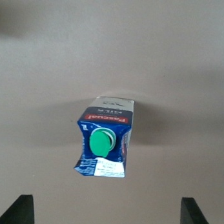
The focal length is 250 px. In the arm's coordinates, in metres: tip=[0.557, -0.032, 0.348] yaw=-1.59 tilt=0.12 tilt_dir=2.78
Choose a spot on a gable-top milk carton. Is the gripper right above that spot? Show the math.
Gable-top milk carton: at (103, 138)
Spot straight below the gripper: (120, 140)
Error right in the image ≈ -0.020 m
Error up in the image ≈ 0.005 m
Image right, in the arm's axes = (cos(yaw), sin(yaw)) = (cos(-1.59), sin(-1.59)) = (-0.019, -1.000)
Image up, in the arm's axes = (-sin(yaw), cos(yaw)) = (1.000, -0.019)
Move = error right × image right + error up × image up = -0.020 × (-0.019, -1.000) + 0.005 × (1.000, -0.019) = (0.005, 0.020) m
Goal = tip + move = (0.557, -0.032) + (0.005, 0.020) = (0.562, -0.012) m
Distance to move = √(0.005² + 0.020²) = 0.021 m
Lined up (within 0.02 m)? 0.021 ≥ 0.02, so no
